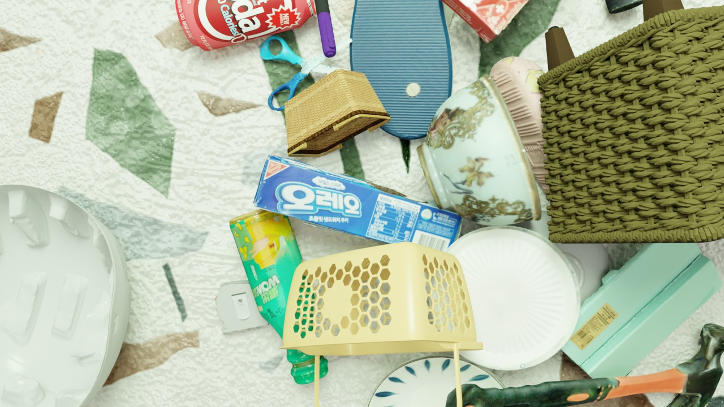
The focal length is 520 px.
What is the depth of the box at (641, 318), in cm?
58.0
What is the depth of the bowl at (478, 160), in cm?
54.5
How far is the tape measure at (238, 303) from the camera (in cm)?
63.9
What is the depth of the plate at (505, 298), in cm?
56.0
